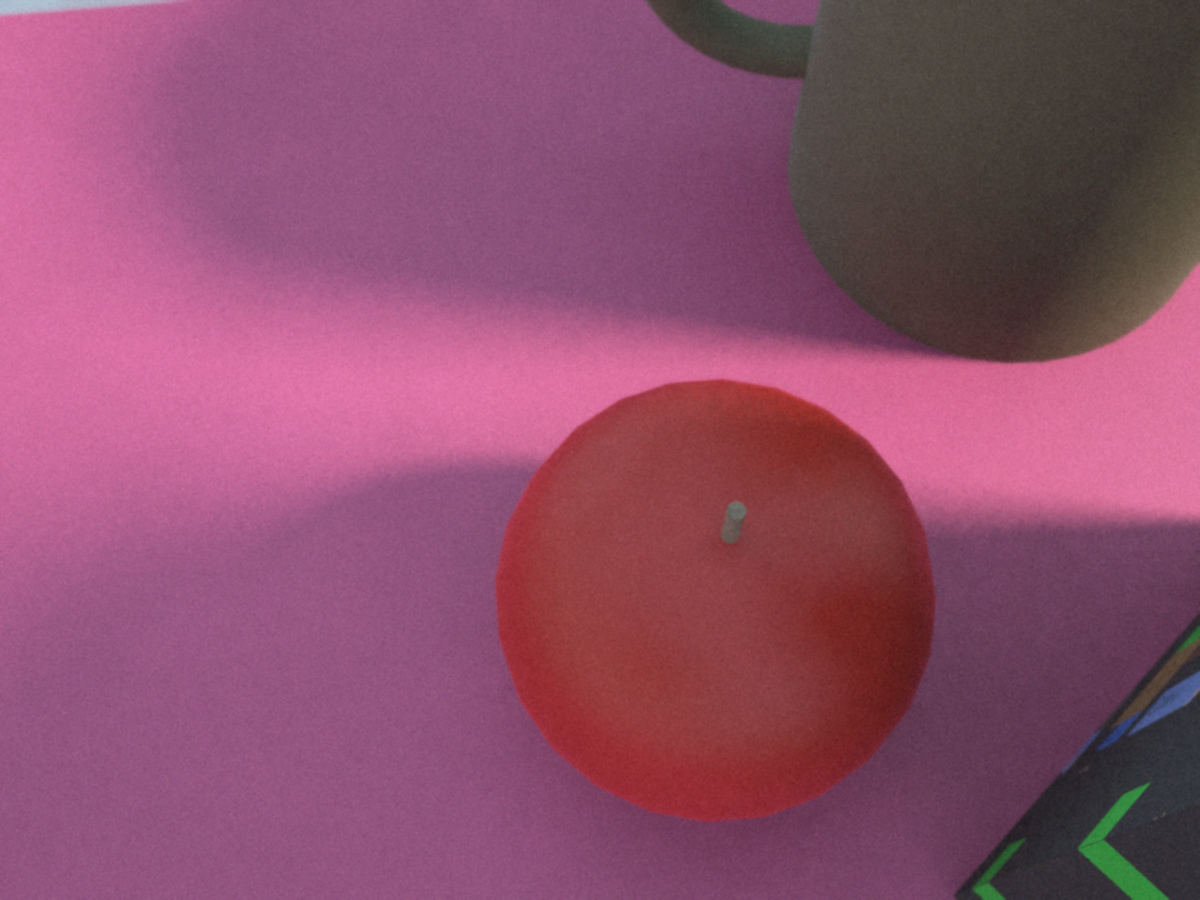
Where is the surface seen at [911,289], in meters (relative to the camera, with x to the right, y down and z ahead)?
(0.056, -0.029, 0.269)

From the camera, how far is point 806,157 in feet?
0.910

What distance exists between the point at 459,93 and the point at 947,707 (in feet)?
0.505

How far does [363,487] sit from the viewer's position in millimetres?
273

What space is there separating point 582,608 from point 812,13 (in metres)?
0.161

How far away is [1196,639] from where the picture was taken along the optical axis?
0.786 feet

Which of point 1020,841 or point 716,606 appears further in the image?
point 1020,841

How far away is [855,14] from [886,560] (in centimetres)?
8.6

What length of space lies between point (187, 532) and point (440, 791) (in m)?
0.066

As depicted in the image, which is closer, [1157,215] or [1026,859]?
[1026,859]

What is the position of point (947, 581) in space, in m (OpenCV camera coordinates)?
(0.062, 0.024, 0.267)

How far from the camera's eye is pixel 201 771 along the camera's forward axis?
10.01 inches

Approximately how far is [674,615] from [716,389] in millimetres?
39

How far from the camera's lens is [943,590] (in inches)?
10.48

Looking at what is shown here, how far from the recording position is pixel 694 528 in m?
0.204

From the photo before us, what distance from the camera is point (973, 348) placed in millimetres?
278

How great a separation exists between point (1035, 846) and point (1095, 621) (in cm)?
6.3

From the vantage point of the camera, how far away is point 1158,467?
27.5 centimetres

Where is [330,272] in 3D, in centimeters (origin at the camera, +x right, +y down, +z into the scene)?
(-5.2, -3.4, 28.9)

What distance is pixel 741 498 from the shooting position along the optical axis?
206mm
